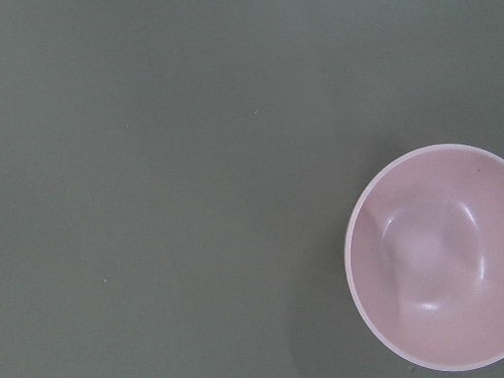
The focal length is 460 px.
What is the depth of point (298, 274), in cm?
32.2
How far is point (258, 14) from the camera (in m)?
0.330
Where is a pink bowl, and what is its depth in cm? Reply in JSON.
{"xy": [452, 248], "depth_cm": 32.8}
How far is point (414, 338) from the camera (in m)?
0.302
